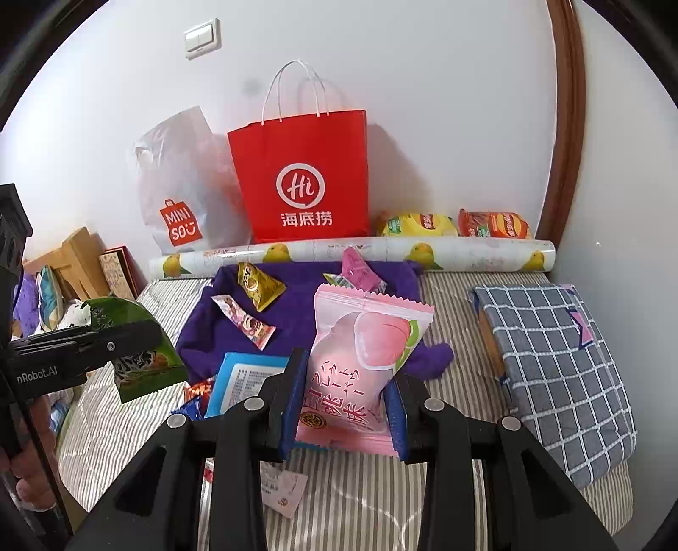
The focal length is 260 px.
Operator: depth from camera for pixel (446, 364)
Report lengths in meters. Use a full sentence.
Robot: The distance from the camera to pixel (446, 364) is 0.277 m.
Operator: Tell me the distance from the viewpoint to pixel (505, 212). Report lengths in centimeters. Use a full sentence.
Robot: Pixel (505, 212) is at a depth of 53.0 cm.
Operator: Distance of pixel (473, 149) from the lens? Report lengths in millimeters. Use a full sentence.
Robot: Looking through the camera, pixel (473, 149) is about 451 mm away.
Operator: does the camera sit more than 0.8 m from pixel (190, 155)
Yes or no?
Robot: No
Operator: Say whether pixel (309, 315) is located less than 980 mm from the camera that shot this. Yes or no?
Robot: Yes
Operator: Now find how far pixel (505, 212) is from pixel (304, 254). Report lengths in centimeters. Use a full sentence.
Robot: The real-world distance between pixel (304, 254) and pixel (505, 212) is approximately 48.8 cm.
